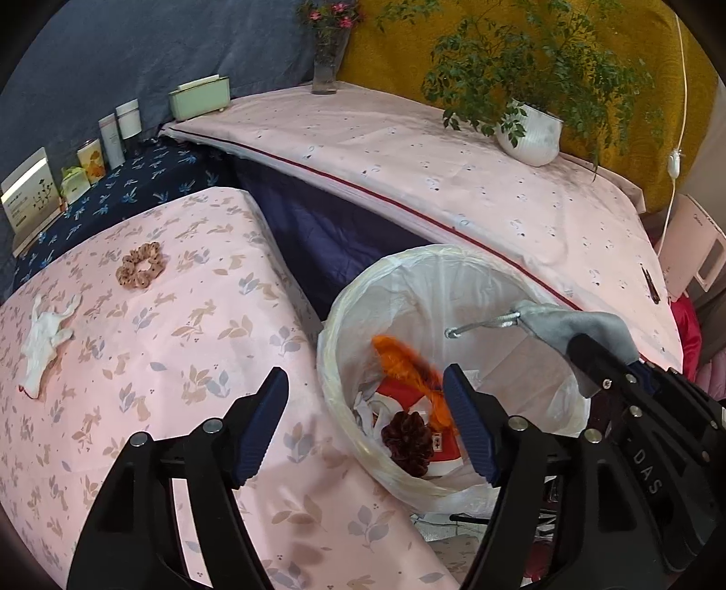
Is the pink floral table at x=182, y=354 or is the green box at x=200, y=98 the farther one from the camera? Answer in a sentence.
In terms of distance to the camera, between the pink floral table at x=182, y=354 and the green box at x=200, y=98 the larger belongs to the green box.
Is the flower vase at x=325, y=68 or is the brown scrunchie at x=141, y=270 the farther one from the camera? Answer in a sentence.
In terms of distance to the camera, between the flower vase at x=325, y=68 and the brown scrunchie at x=141, y=270 the larger belongs to the flower vase.
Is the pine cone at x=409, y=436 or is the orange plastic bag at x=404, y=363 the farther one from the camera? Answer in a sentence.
In terms of distance to the camera, between the pine cone at x=409, y=436 and the orange plastic bag at x=404, y=363 the larger belongs to the orange plastic bag.
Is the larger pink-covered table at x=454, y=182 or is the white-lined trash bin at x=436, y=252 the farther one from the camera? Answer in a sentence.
In terms of distance to the camera, between the larger pink-covered table at x=454, y=182 and the white-lined trash bin at x=436, y=252 the larger belongs to the larger pink-covered table.
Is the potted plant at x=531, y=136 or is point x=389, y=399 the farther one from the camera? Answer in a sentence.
In terms of distance to the camera, between the potted plant at x=531, y=136 and point x=389, y=399 the larger belongs to the potted plant at x=531, y=136.
